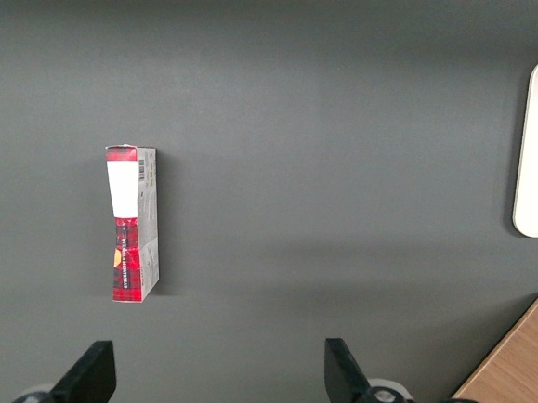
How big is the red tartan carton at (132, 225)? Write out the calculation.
Actual size ≈ 20.6 cm
Opposite edges: (130, 145), (134, 300)
Size in the image = sqrt((134 - 130)^2 + (300 - 145)^2) = 155 px
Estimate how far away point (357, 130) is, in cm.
51.3
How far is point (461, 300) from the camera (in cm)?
56.8
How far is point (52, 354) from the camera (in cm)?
58.5
